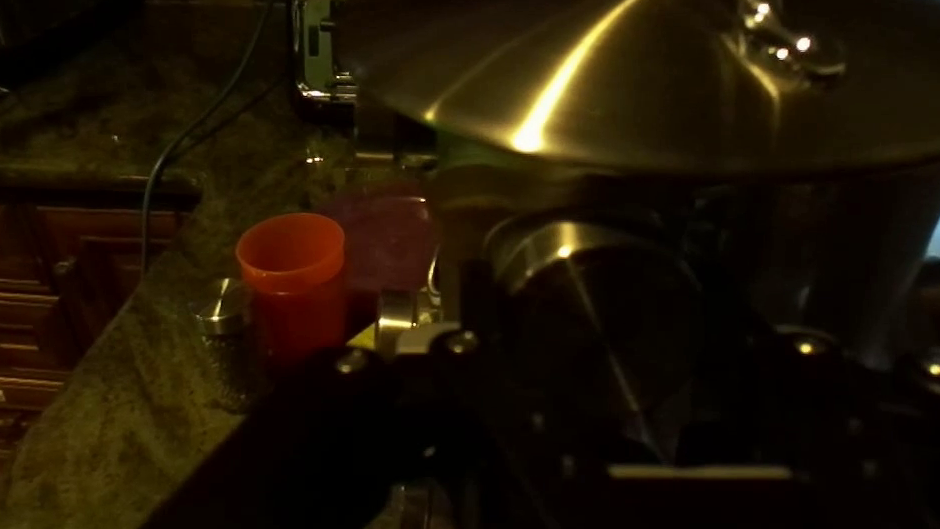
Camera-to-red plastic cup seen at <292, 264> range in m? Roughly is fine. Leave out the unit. 0.54
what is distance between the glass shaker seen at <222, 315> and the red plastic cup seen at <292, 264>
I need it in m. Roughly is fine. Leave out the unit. 0.07
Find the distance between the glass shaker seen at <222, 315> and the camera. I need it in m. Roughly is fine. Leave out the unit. 0.49
